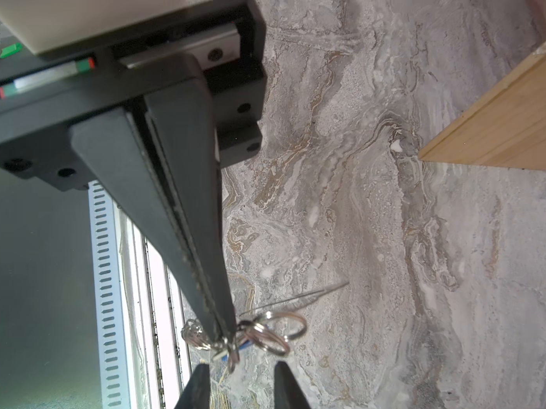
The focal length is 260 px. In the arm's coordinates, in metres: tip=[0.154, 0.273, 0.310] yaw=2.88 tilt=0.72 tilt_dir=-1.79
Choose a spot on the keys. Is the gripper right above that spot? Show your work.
Keys: pixel (228, 349)
Where the gripper would land: (244, 317)
Gap right in the image: about -0.003 m
Gap up in the image: about 0.008 m (as if seen from straight overhead; perspective puts the point's pixel below the landing spot)
Image right, in the arm's axes = (cos(yaw), sin(yaw)) = (cos(2.88), sin(2.88)) = (-0.966, 0.259)
Image up, in the arm's axes = (-sin(yaw), cos(yaw)) = (-0.259, -0.966)
Move = gap right * image right + gap up * image up = -0.003 * (-0.966, 0.259) + 0.008 * (-0.259, -0.966) = (0.001, -0.009) m
New position = tip + move = (0.154, 0.273) + (0.001, -0.009) = (0.155, 0.264) m
Length of the move = sqrt(0.001^2 + (-0.009)^2) = 0.009 m
Lined up (within 0.02 m)? 0.009 < 0.02, so yes
